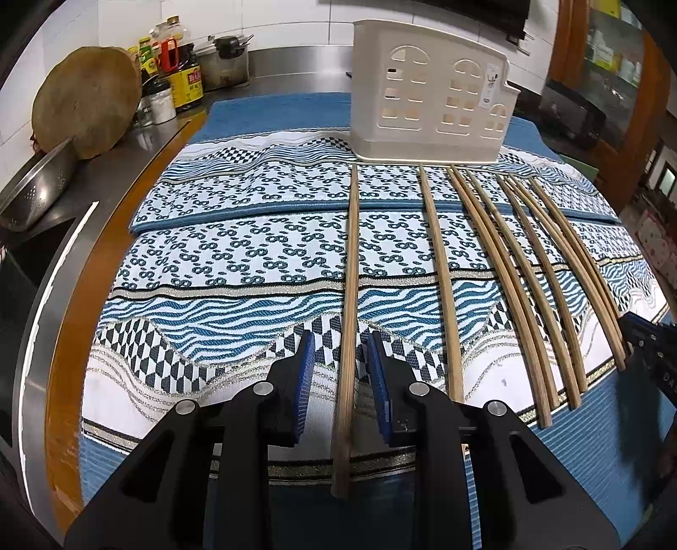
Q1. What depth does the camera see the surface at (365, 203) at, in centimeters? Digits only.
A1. 19.1

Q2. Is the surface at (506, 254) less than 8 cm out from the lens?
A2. No

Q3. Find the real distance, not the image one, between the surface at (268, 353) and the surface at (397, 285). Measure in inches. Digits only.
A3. 3.2

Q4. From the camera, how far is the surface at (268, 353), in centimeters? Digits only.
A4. 12.3

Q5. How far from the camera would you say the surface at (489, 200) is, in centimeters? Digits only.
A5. 20.2

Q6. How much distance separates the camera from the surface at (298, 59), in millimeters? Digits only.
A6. 724

